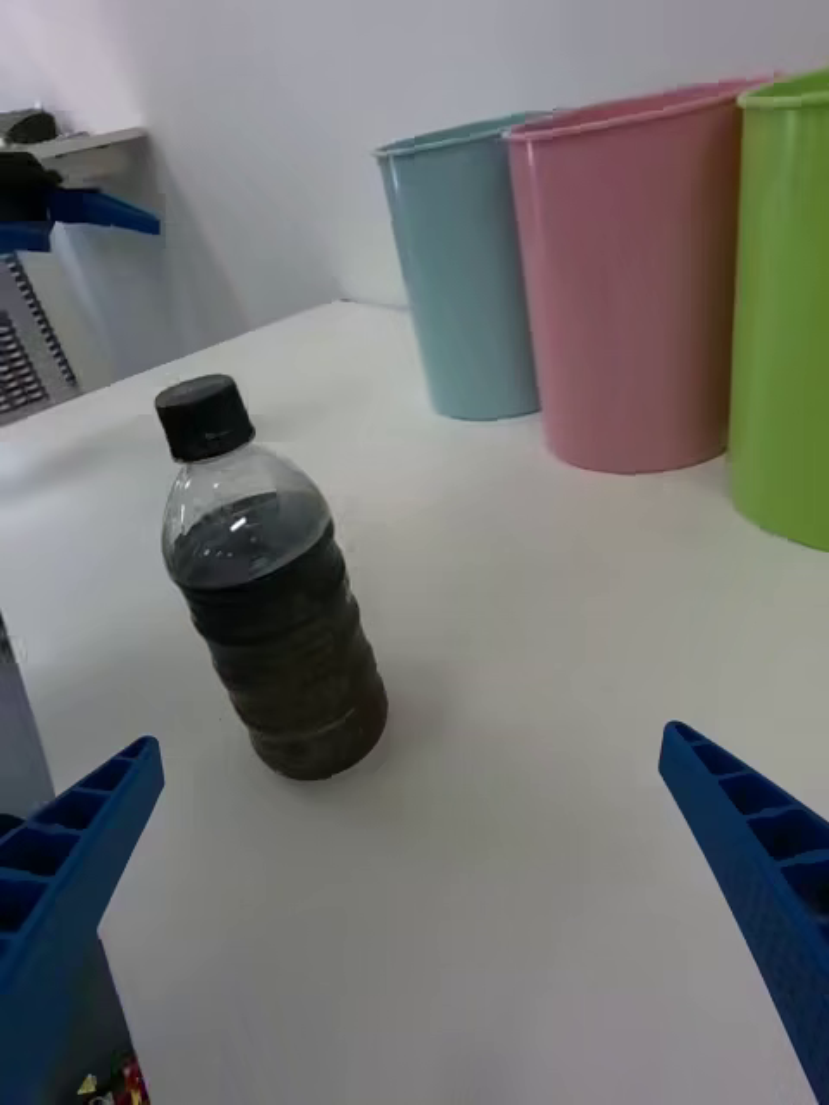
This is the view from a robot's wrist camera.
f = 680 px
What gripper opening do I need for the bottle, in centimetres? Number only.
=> 6.2
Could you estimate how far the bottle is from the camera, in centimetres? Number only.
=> 24.9
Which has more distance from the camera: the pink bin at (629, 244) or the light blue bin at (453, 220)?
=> light blue bin
